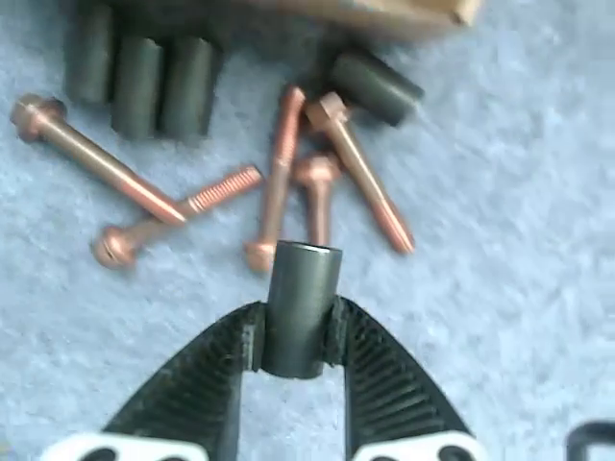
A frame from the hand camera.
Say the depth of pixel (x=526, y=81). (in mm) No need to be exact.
Looks like 165 mm.
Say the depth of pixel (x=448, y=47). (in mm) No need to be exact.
Looks like 162 mm.
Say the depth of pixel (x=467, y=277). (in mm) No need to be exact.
Looks like 190 mm.
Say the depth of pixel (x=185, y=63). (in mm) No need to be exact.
Looks like 152 mm.
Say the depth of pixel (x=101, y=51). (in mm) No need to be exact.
Looks like 152 mm.
